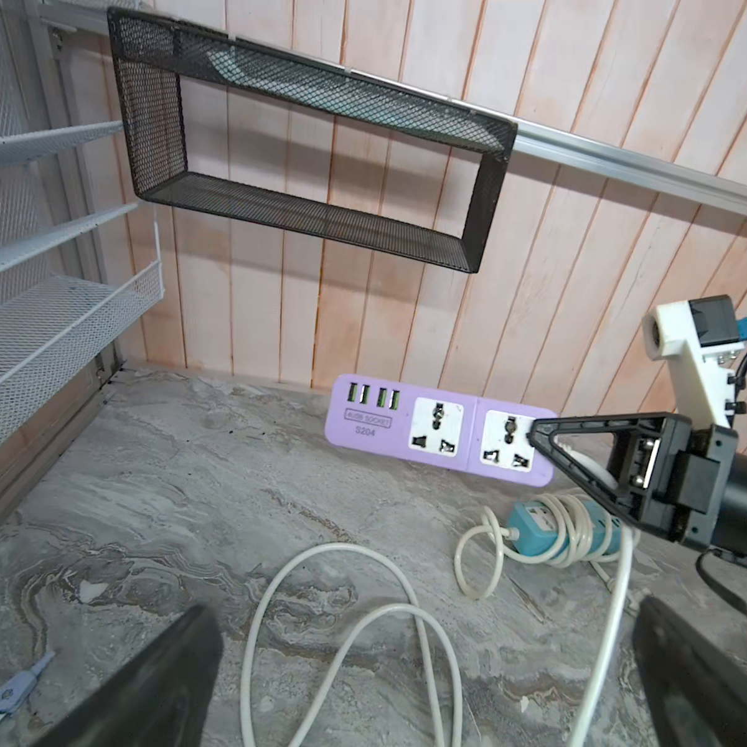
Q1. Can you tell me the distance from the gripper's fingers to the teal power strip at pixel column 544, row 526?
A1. Around 37.6 cm, I'd say.

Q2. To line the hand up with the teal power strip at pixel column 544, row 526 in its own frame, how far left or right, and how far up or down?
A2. The gripper should go 12.4 cm right and 23.6 cm down.

